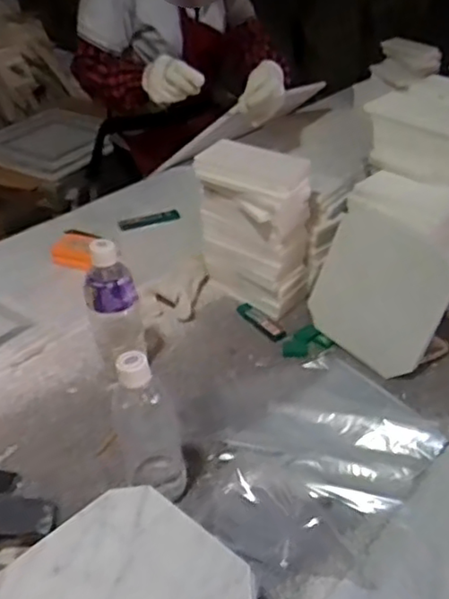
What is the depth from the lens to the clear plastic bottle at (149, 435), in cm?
68.5
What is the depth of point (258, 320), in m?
0.979
